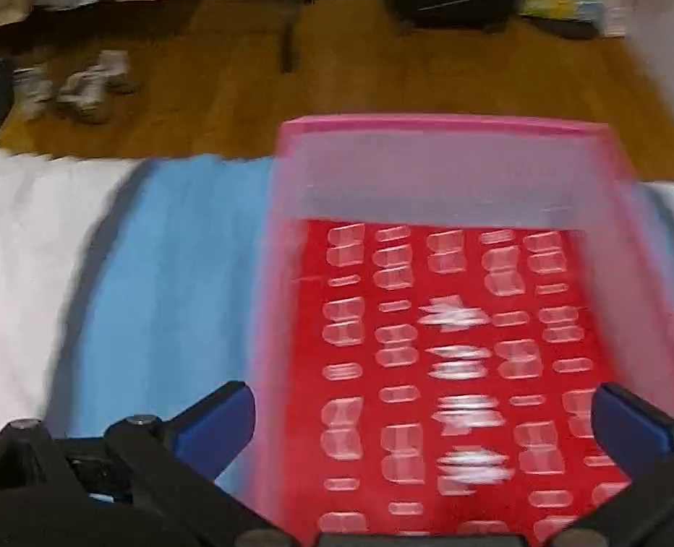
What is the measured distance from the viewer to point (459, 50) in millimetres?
1390

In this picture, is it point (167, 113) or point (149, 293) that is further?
point (167, 113)

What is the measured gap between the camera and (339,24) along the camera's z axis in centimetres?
145.7

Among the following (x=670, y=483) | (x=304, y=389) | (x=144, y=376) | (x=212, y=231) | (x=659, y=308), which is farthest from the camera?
(x=212, y=231)

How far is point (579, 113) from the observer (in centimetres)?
124.0

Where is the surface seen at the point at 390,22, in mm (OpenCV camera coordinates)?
(141, -738, 1467)

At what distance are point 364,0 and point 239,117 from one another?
67.3 cm

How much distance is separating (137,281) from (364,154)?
201 mm

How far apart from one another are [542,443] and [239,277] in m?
0.24

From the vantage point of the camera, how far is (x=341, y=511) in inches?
10.09

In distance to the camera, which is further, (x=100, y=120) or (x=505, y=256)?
(x=100, y=120)

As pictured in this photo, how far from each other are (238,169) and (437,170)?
20.0cm

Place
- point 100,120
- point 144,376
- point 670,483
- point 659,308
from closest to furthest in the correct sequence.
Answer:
point 670,483 < point 659,308 < point 144,376 < point 100,120

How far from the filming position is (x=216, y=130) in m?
1.17

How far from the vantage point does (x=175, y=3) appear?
60.72 inches

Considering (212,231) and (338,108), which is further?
(338,108)

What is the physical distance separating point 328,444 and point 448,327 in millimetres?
109

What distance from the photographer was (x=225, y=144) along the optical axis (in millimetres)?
1150

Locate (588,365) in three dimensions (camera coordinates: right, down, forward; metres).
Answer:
(0.157, 0.059, 0.314)

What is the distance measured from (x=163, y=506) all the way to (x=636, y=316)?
29.0cm

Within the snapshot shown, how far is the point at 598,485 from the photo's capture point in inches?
10.12

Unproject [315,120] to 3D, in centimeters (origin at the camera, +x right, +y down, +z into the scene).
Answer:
(-1.5, -9.8, 34.1)

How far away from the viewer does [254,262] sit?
41.6cm
